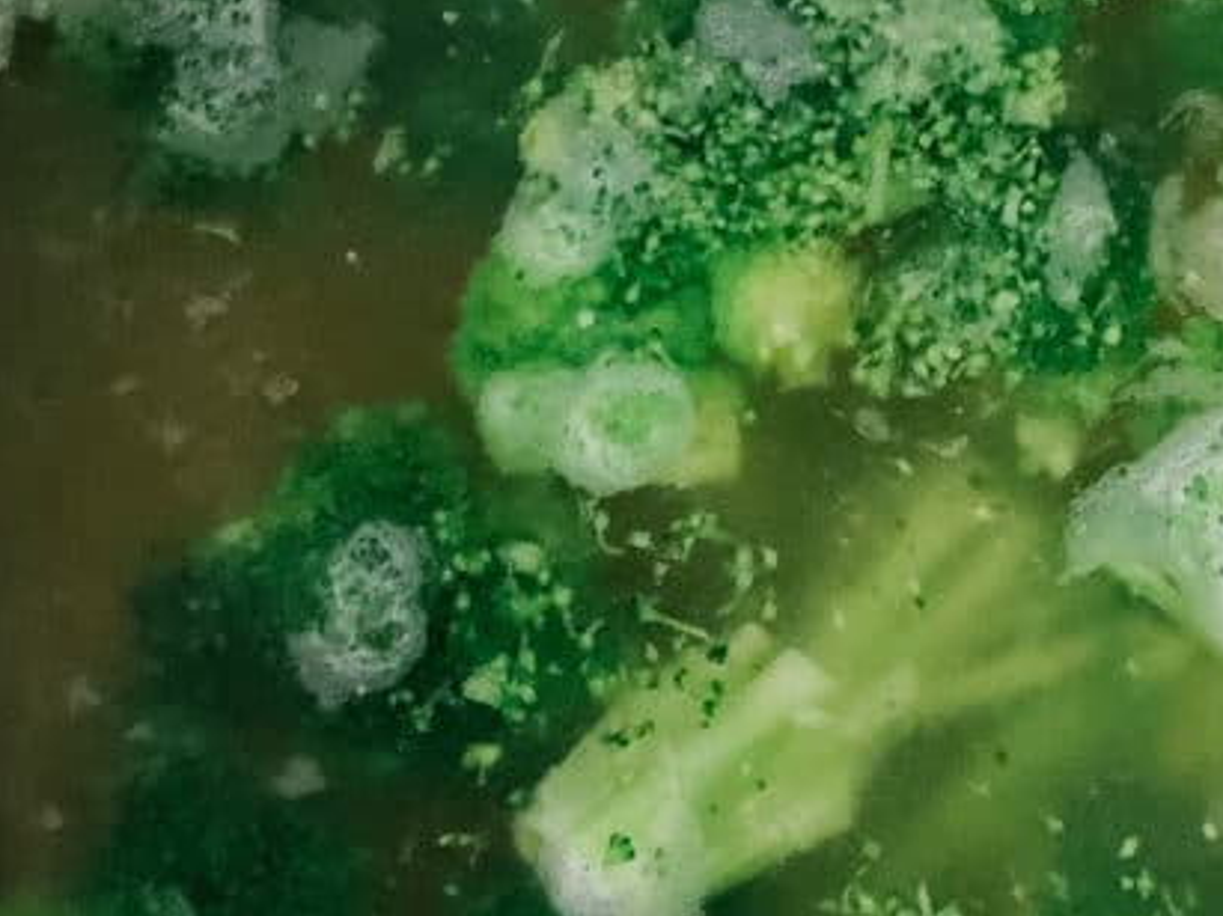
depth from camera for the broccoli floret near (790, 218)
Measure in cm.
43.5
